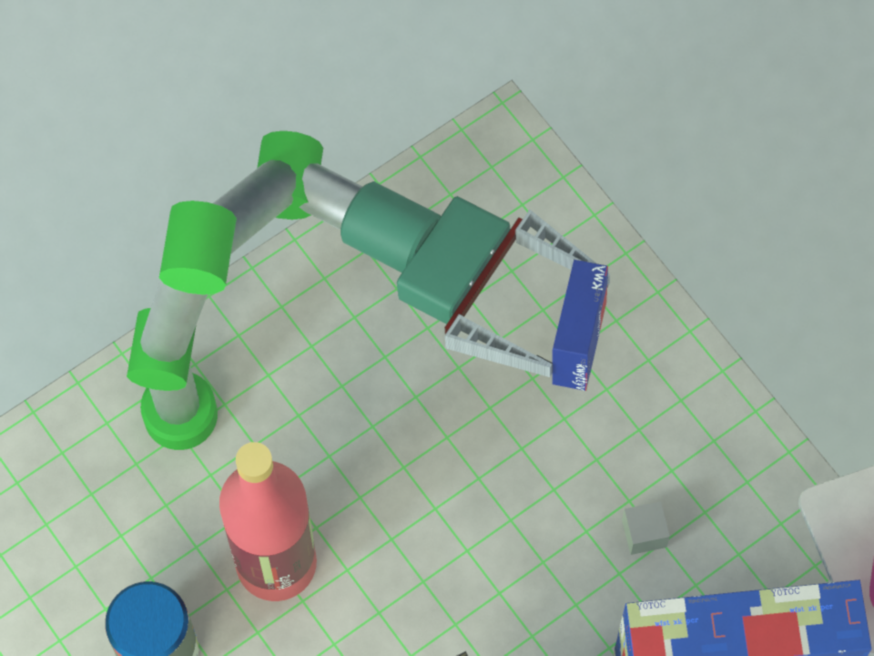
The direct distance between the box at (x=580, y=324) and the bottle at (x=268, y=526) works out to 0.3 meters.
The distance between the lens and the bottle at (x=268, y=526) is 2.2 meters.
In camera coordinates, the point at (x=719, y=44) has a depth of 3.5 meters.
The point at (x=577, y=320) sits 2.1 meters from the camera.
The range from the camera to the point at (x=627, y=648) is 2.1 meters.
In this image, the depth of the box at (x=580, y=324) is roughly 2.1 meters.
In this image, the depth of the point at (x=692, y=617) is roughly 2.0 meters.
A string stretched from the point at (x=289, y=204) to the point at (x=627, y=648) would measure 0.5 meters.
